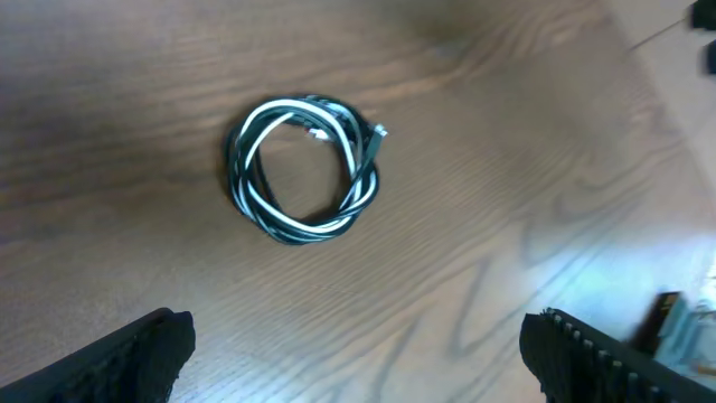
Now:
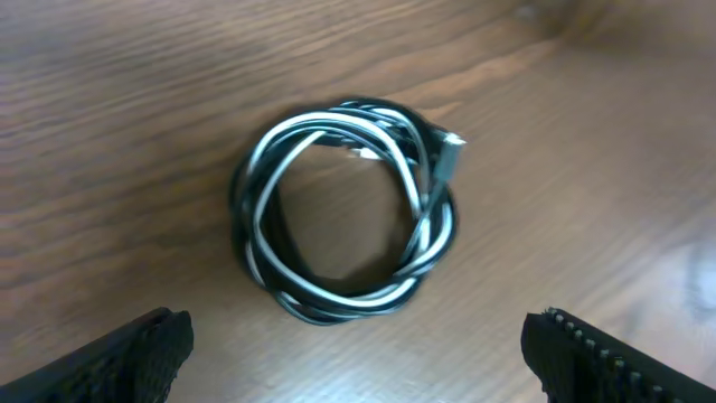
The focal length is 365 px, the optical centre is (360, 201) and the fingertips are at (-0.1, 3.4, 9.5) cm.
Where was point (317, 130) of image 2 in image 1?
[289, 112]
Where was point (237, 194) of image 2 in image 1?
[231, 150]
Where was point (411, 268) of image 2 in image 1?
[348, 210]
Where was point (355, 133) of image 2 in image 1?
[315, 118]
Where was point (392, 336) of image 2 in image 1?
[331, 258]
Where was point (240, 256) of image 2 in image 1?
[229, 194]
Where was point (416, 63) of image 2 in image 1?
[357, 76]
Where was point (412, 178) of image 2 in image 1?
[351, 153]
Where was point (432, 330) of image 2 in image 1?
[358, 257]
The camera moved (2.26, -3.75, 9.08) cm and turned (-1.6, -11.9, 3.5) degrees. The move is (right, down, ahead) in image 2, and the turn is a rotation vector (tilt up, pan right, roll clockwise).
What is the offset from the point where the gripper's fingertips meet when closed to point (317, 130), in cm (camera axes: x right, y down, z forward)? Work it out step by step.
Same point in image 1: (289, 112)
Lens distortion: small
Without the rotation = (289, 112) rotated by (1.6, 11.9, -3.5) degrees = (360, 105)
Disparity in x = 360 - 317 = 43 px
Pixels from centre = 360 - 360 = 0 px
Depth = (focal length · move right - pixels from centre · move ahead) / disparity = (365 · 2.26 - 0 · 9.08) / 43 = (824.9 - 0) / 43 = 824.9 / 43 = 19.2 cm
Right of the camera = (x - centre x) · depth / focal length = (317 - 360) · 19.2 / 365 = -2.3 cm
Down from the camera = (y - centre y) · depth / focal length = (130 - 201) · 19.2 / 365 = -3.7 cm
Offset = (right, down, depth) - fingertips = (-2.3, -3.7, 19.2) - (-0.1, 3.4, 9.5) = (-2.2, -7.1, 9.7) cm
Is that point where the fingertips would close? no
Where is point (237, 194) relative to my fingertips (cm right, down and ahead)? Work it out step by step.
Same point in image 1: (231, 150)
Lens distortion: small
Without the rotation = (231, 150) rotated by (1.6, 11.9, -3.5) degrees = (308, 148)
Disparity in x = 308 - 237 = 71 px
Pixels from centre = 308 - 360 = -52 px
Depth = (focal length · move right - pixels from centre · move ahead) / disparity = (365 · 2.26 - (-52) · 9.08) / 71 = (824.9 - (-472.16)) / 71 = 1297.06 / 71 = 18.3 cm
Right of the camera = (x - centre x) · depth / focal length = (237 - 360) · 18.3 / 365 = -6.2 cm
Down from the camera = (y - centre y) · depth / focal length = (194 - 201) · 18.3 / 365 = -0.4 cm
Offset = (right, down, depth) - fingertips = (-6.2, -0.4, 18.3) - (-0.1, 3.4, 9.5) = (-6.1, -3.8, 8.8) cm
Is that point where the fingertips would close? no
